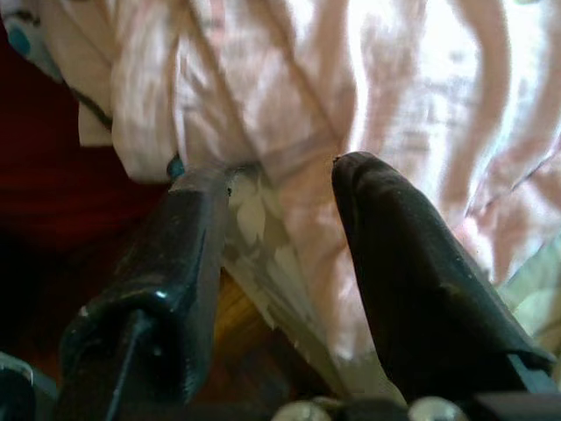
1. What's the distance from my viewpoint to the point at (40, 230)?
Roughly 74.6 centimeters.
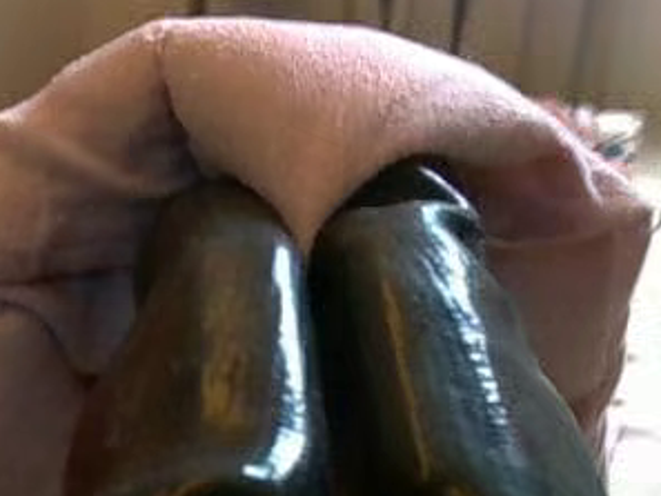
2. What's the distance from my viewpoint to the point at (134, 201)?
Roughly 8.7 centimeters.
